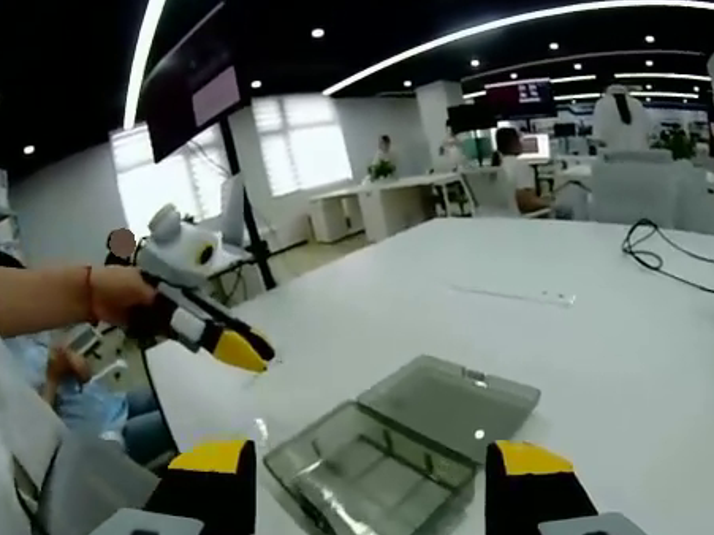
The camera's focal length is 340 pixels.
Out of the spot at column 605, row 257 and the spot at column 279, row 141, which is closer in? Use a full sentence. Comparing how far the spot at column 605, row 257 and the spot at column 279, row 141 are from the camera, the nearer is the spot at column 605, row 257.
Determine whether the spot at column 599, row 394 is positioned farther from the camera than the spot at column 451, row 301. No.
the depth at the spot at column 461, row 201 (m)? Use a full sentence. The spot at column 461, row 201 appears at a camera distance of 4.0 metres.
In this picture, how far from the camera is the spot at column 151, row 209 (m)? Use a full sentence. The spot at column 151, row 209 has a depth from the camera of 4.2 metres.
Work out how far the spot at column 545, row 60 is from the camera's viewpoint. Give it in m. Use a full sentence. The z-distance from the camera to the spot at column 545, row 60 is 4.3 metres.
